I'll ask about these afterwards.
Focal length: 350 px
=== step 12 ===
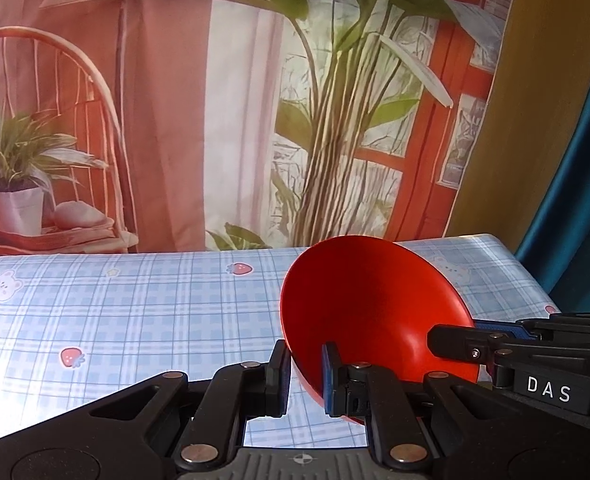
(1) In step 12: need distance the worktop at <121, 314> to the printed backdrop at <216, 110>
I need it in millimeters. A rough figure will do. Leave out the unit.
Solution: 253
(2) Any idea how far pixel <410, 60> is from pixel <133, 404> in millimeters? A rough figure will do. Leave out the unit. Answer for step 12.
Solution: 440
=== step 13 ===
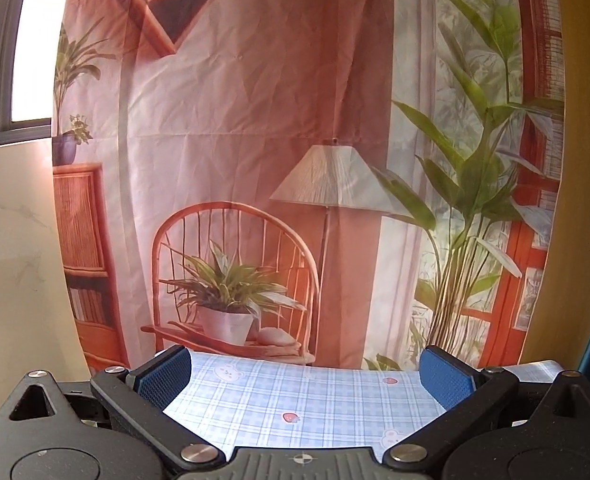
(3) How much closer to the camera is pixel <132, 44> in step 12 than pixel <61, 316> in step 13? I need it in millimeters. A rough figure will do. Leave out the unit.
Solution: 600
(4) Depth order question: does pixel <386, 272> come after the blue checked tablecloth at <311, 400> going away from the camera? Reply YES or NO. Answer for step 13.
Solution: YES
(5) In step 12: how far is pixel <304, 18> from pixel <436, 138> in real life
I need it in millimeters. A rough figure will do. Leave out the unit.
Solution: 235
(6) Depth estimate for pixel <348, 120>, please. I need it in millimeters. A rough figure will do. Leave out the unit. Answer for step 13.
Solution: 614
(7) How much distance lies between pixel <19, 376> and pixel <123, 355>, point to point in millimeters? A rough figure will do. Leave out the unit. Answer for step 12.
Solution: 115
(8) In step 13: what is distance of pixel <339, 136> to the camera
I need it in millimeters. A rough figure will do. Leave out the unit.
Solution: 624
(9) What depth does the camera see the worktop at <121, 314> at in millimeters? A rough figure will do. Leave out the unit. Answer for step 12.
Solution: 329
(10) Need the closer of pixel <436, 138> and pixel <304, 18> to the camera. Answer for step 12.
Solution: pixel <304, 18>
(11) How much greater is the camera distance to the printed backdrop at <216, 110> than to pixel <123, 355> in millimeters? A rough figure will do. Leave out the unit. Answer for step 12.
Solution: 113
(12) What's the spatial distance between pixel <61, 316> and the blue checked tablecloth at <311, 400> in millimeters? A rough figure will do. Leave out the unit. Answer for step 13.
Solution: 838
